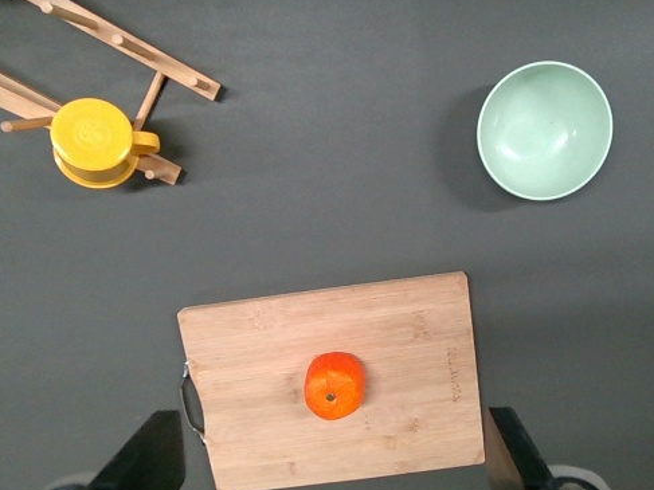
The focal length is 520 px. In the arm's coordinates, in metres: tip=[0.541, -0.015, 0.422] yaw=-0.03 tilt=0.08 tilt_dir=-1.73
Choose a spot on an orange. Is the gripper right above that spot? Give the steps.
Orange: pixel (335, 385)
Going straight down, the gripper lands at: (364, 239)
Gap right in the picture ≈ -0.033 m
Gap up in the picture ≈ -0.146 m
Picture right, in the arm's axes = (cos(yaw), sin(yaw)) = (cos(-0.03), sin(-0.03)) = (1.000, -0.030)
Picture up, in the arm's axes = (-sin(yaw), cos(yaw)) = (0.030, 1.000)
Move = gap right × picture right + gap up × picture up = -0.033 × (1.000, -0.030) + (-0.146) × (0.030, 1.000) = (-0.037, -0.145) m
Goal = tip + move = (0.541, -0.015) + (-0.037, -0.145) = (0.504, -0.160) m
Distance to move = √((-0.037)² + (-0.145)²) = 0.150 m
Lined up (within 0.02 m)? 0.150 ≥ 0.02, so no
